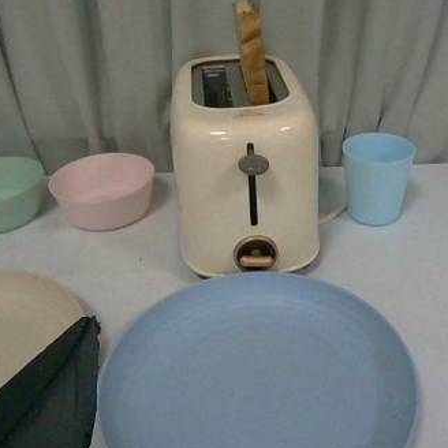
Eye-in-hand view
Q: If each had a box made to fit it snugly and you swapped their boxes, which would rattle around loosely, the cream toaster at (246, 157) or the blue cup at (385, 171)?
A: the blue cup
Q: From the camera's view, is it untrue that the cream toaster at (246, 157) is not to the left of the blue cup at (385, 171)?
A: yes
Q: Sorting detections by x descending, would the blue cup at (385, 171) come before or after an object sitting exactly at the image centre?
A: before
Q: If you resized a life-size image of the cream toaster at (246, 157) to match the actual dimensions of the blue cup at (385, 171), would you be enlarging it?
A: no
